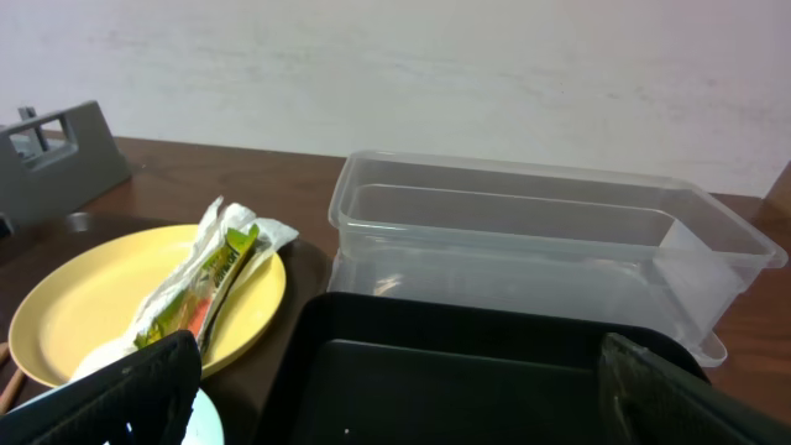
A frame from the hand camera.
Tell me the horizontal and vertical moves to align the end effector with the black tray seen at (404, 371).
0.008 m right / 0.147 m down.

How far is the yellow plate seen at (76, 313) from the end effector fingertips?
0.324 m.

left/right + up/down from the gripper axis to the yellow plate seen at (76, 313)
0.244 m left / 0.121 m down.

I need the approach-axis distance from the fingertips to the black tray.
0.145 m.

